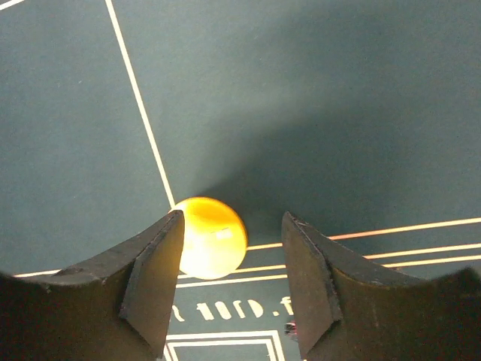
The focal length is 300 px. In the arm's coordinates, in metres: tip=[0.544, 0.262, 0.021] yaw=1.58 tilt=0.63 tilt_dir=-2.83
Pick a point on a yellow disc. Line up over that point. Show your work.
Yellow disc: pixel (216, 235)
Going straight down, the gripper lands at: (234, 214)
Error right in the picture ≈ -0.009 m
Error up in the picture ≈ -0.013 m
Picture right, in the arm's axes = (cos(yaw), sin(yaw)) = (cos(1.58), sin(1.58)) = (-0.009, 1.000)
Picture up, in the arm's axes = (-sin(yaw), cos(yaw)) = (-1.000, -0.009)
Move = error right × picture right + error up × picture up = -0.009 × (-0.009, 1.000) + (-0.013) × (-1.000, -0.009) = (0.013, -0.009) m
Goal = tip + move = (0.544, 0.262) + (0.013, -0.009) = (0.557, 0.253) m
Distance to move = √(0.013² + (-0.009)²) = 0.016 m
Lined up before moving (within 0.02 m)? 0.016 < 0.02, so yes
